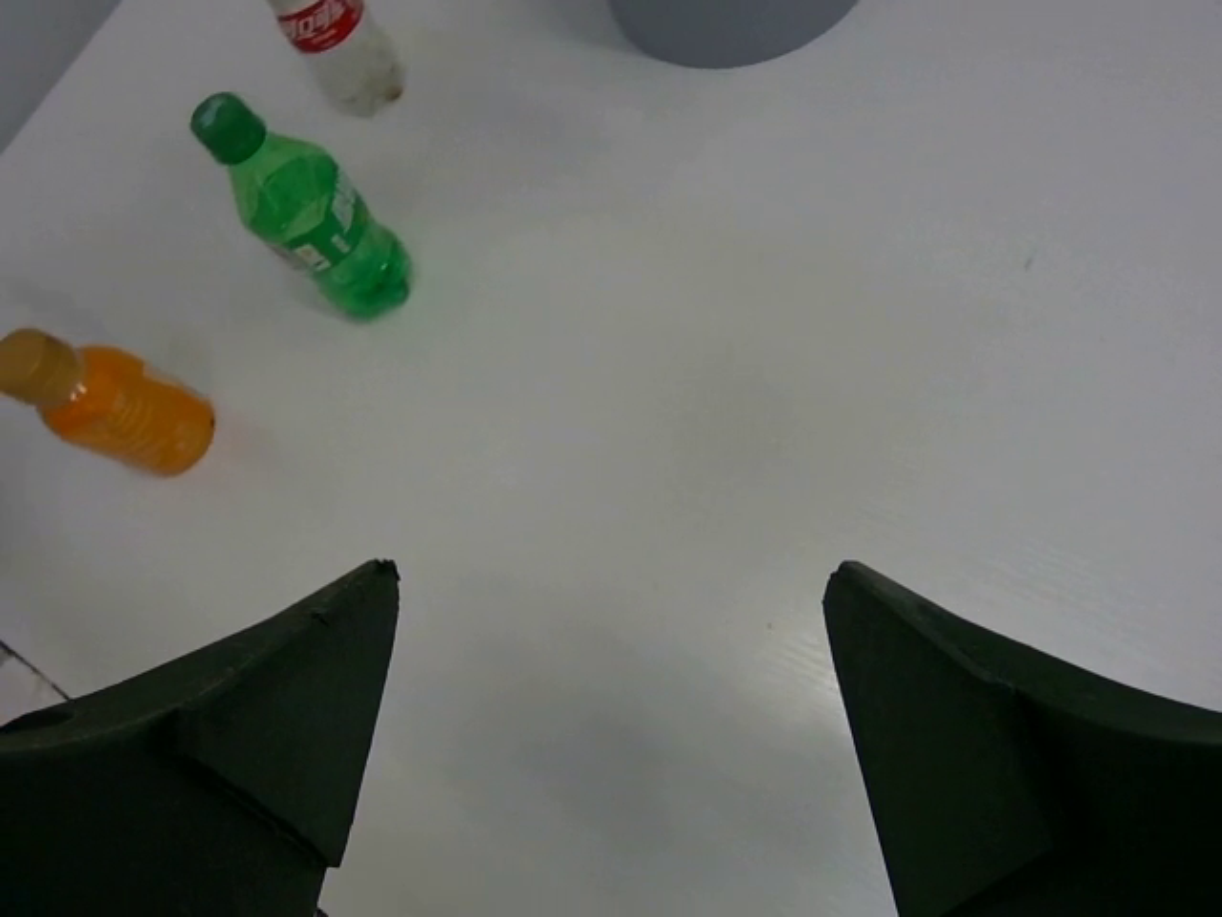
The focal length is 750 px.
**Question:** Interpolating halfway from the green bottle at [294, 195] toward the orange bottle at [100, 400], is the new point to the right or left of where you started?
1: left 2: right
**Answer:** 1

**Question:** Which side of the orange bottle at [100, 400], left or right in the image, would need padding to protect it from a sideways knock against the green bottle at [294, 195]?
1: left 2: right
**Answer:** 2

